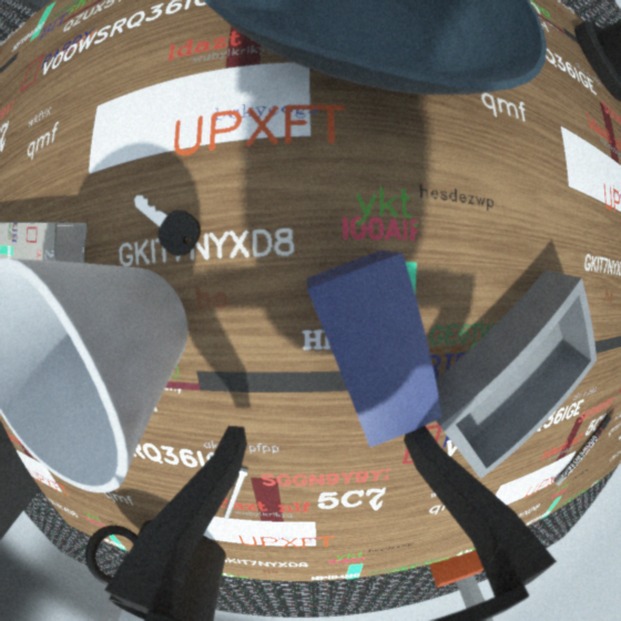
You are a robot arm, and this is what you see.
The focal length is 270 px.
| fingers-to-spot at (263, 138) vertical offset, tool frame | up by 13.8 centimeters |
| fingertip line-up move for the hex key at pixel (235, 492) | left by 5.8 centimeters; down by 6.6 centimeters |
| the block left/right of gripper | right |
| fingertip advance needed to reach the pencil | 1.4 centimeters |
